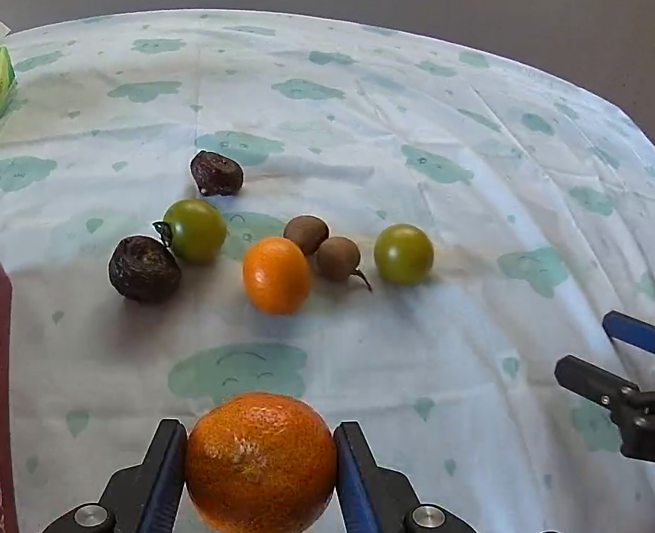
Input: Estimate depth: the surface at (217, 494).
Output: The surface at (217, 494) sits 0.091 meters from the camera.
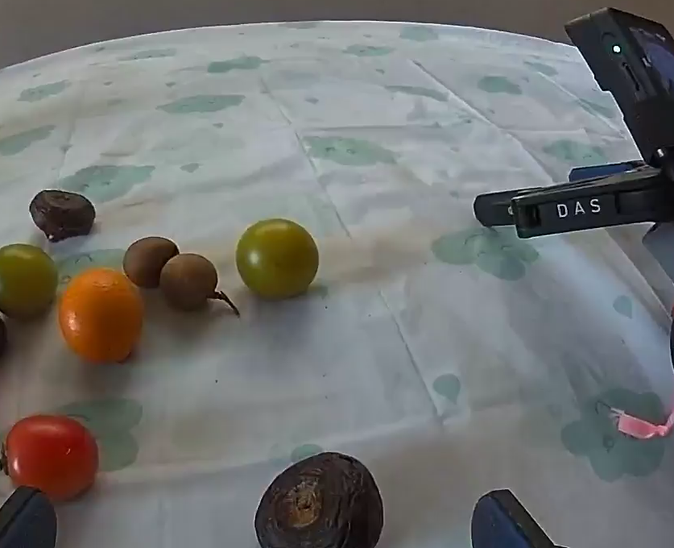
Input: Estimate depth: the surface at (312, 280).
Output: The surface at (312, 280) sits 0.246 meters from the camera.
